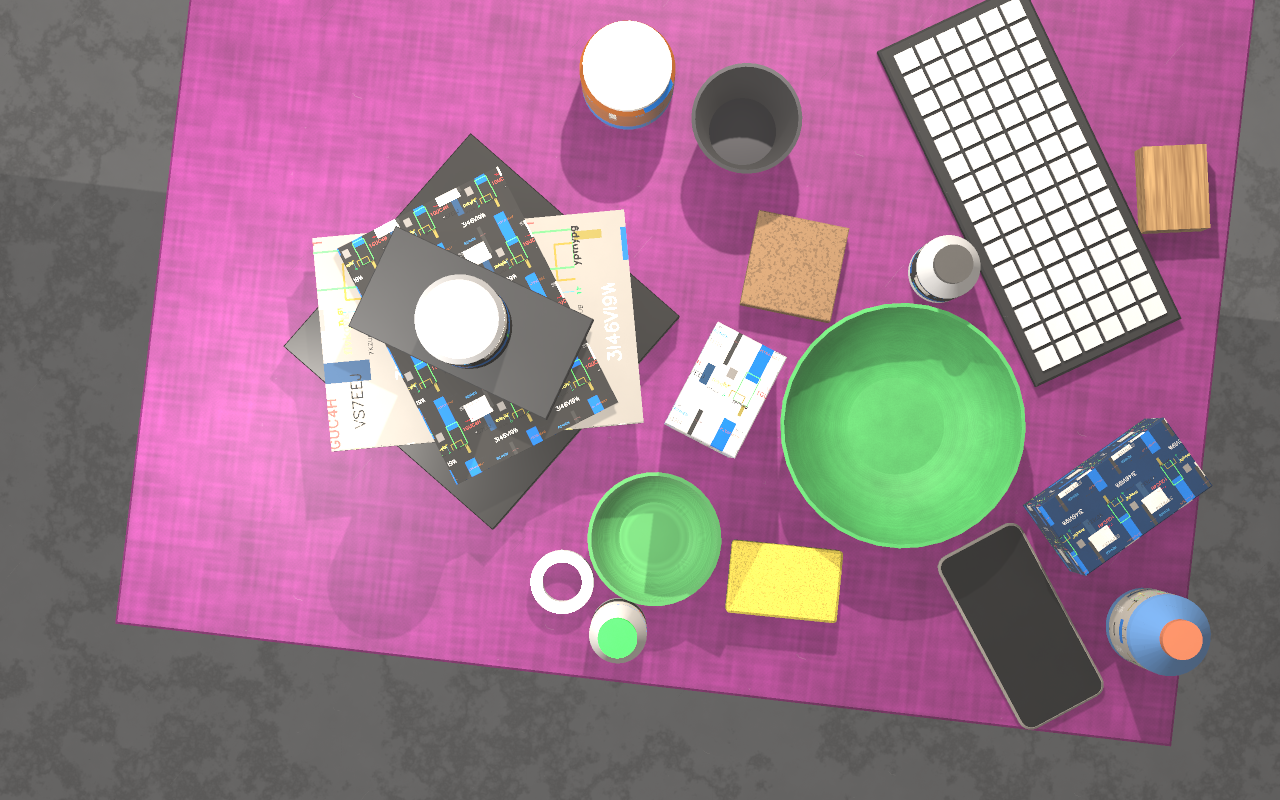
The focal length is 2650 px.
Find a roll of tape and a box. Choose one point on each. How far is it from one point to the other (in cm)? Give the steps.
Roll of tape: pixel (555, 603), depth ≈ 213.7 cm
Box: pixel (532, 313), depth ≈ 205.6 cm
Gap in the image plane ≈ 23.1 cm
Depth gap = 213.7 − 205.6 = 8.1 cm
Distance = √(gap in the image plane² + depth gap²) = √(23.1² + 8.1²) = 24.5 cm
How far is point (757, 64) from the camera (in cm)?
207.1
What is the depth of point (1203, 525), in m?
2.963
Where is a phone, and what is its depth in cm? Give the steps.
Location: (1020, 626)
Edge pixels: (975, 540), (1066, 711)
Size in the image = √((1066 − 975)² + (711 − 540)²) = 194 px
Physical size ≈ 15.7 cm
Distance = focal length × physical size ÷ size in the image = 2650 × 15.7 ÷ 194 = 214.5 cm
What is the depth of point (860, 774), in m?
2.959
